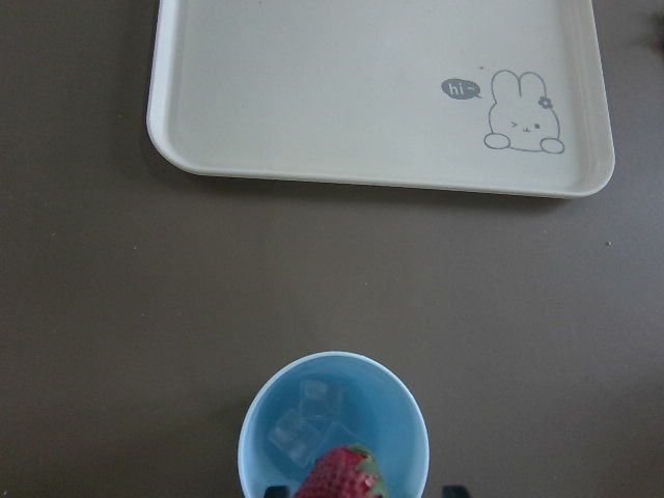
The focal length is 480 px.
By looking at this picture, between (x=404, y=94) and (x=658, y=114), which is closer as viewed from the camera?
(x=404, y=94)

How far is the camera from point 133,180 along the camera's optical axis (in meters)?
0.286

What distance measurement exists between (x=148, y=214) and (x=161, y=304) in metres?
0.054

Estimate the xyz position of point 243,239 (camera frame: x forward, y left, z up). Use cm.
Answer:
(28.8, 5.3, 0.8)

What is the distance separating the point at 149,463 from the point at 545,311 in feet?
0.814

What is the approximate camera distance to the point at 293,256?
0.952 ft

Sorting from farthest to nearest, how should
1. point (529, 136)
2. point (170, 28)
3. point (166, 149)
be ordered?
point (529, 136) > point (170, 28) > point (166, 149)

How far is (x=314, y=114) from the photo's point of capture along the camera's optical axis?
1.030ft

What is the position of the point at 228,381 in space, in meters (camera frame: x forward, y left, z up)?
(0.267, 0.057, -0.072)

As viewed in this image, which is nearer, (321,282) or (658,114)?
(321,282)

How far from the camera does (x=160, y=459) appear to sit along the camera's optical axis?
0.253m

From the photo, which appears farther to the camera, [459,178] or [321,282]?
[459,178]

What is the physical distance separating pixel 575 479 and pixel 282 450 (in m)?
0.175

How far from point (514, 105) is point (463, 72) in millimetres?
43

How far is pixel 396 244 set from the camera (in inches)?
11.90

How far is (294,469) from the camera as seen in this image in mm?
256

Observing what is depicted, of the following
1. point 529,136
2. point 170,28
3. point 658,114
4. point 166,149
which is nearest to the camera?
point 166,149

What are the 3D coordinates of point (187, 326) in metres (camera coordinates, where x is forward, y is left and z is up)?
(0.271, 0.082, -0.042)

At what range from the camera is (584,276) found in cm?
31.7

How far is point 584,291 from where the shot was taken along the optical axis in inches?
12.40

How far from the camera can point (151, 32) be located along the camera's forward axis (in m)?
0.311

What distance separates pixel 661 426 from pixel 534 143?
19.9 centimetres

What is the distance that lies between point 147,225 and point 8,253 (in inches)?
2.94
